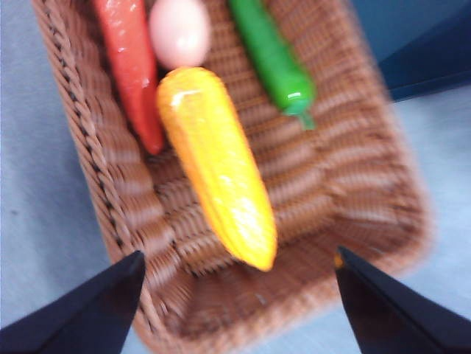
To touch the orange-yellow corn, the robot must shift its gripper 1.6cm left, 0.4cm up and 9.4cm forward.
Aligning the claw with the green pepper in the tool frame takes 2.5cm right and 6.4cm up.
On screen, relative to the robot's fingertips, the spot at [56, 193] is higher.
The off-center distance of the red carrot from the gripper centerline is 7.4cm left.
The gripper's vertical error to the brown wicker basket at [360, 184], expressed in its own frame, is 2.2cm down.
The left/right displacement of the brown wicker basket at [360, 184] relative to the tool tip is 8.8cm right.
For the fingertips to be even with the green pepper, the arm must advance 15.7cm.
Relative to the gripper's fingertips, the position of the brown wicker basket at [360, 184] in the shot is higher.
